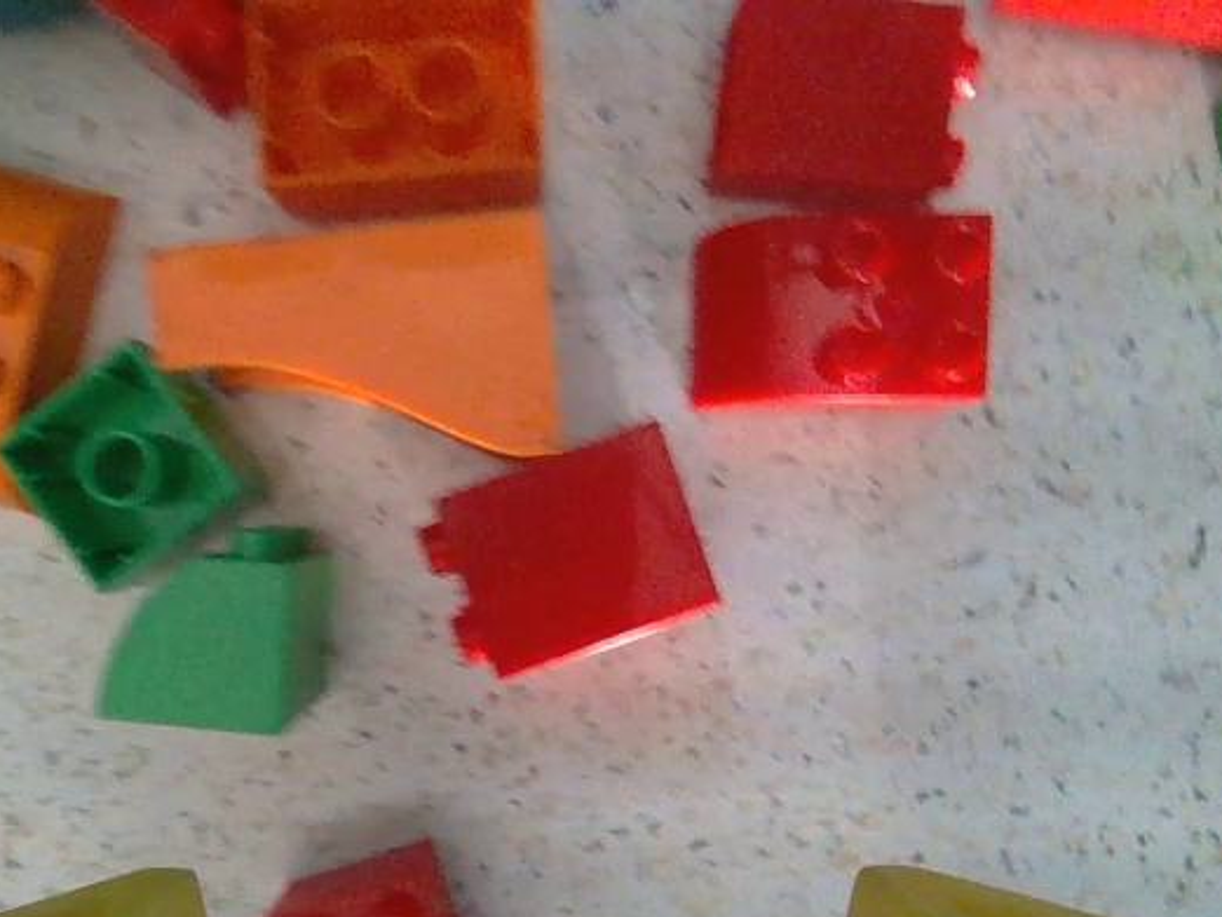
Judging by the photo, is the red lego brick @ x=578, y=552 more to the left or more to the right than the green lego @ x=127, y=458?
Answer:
Right
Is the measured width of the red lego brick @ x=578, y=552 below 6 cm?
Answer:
Yes
